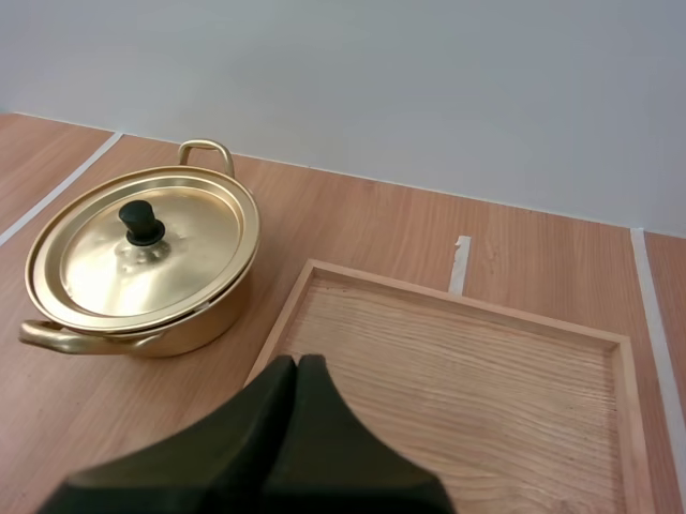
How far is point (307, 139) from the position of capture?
46.0 cm

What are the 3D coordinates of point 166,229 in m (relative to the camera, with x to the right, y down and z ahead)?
(-0.138, -0.024, 0.318)

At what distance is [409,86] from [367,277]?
7.12 inches

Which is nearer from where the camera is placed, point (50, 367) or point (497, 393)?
point (497, 393)

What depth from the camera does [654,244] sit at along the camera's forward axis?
40.1cm

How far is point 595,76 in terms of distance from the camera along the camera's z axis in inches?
12.83

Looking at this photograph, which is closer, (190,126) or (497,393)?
(497,393)

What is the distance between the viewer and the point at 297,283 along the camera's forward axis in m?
0.35

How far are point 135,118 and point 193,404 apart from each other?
0.38 m

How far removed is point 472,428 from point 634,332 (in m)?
0.17

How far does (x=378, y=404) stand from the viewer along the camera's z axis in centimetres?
29.7

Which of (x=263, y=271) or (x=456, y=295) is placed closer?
(x=456, y=295)

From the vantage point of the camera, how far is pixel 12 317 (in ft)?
1.18

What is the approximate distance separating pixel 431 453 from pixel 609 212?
304mm

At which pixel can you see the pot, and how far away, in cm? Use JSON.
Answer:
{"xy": [145, 262], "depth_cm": 29.7}

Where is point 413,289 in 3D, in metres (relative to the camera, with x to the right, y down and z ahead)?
(0.056, 0.024, 0.343)

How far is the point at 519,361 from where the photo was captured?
0.32 meters

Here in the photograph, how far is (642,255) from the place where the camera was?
0.39 meters
